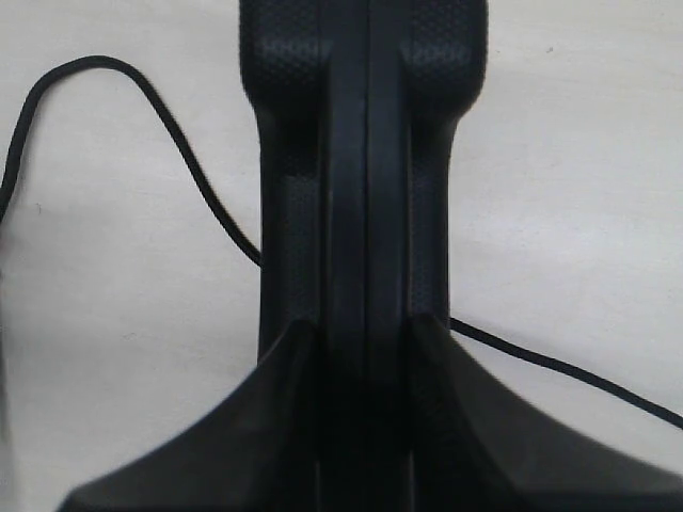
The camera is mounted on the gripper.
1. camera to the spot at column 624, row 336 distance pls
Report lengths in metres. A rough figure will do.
About 0.32 m.
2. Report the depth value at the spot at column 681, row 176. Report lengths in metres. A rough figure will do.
About 0.32 m.
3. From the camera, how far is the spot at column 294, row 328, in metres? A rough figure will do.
About 0.11 m.
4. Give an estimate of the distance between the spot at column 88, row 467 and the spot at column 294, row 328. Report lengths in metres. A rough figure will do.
About 0.30 m.
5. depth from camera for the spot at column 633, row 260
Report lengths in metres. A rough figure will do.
About 0.32 m.
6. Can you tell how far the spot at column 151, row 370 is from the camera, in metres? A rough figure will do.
About 0.34 m.
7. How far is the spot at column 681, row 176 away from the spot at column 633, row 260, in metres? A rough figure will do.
About 0.06 m.
